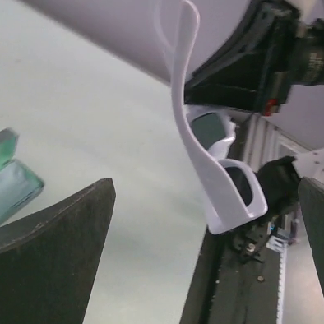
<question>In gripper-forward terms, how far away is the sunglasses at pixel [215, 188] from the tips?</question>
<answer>Estimated 2.8 cm.</answer>
